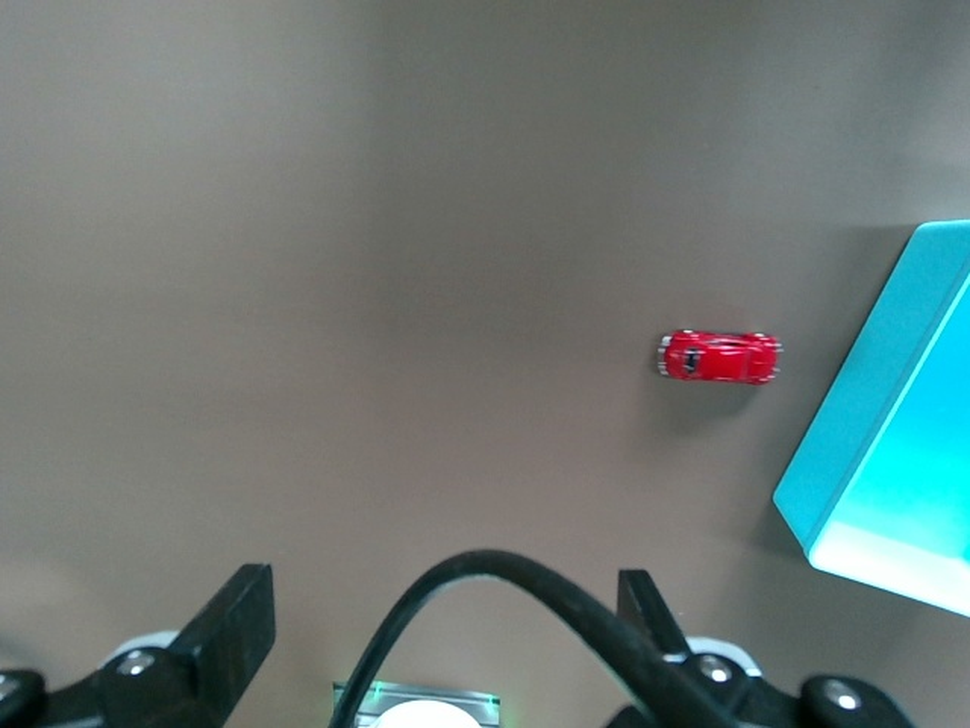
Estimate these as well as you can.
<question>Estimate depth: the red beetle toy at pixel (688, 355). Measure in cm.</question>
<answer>Around 52.4 centimeters</answer>
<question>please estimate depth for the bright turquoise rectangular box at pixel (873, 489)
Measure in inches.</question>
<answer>Around 23.2 inches</answer>
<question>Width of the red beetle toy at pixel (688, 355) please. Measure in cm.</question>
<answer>Around 4.3 centimeters</answer>
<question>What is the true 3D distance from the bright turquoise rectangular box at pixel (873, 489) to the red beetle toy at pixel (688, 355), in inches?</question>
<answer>Around 10.2 inches</answer>
